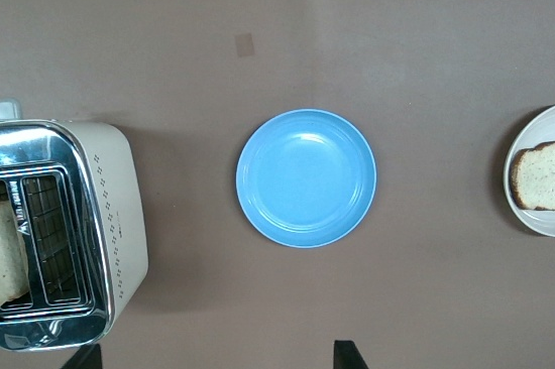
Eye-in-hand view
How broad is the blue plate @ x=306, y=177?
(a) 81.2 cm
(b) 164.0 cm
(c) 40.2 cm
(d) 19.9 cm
d
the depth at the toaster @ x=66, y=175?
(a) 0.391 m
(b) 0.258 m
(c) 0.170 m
a
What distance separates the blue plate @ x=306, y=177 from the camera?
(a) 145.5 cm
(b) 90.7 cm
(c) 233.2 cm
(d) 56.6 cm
d
